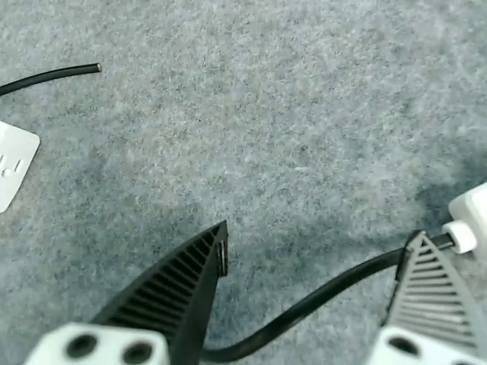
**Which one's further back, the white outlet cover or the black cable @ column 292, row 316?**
the white outlet cover

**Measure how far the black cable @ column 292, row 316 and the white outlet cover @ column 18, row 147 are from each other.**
165mm

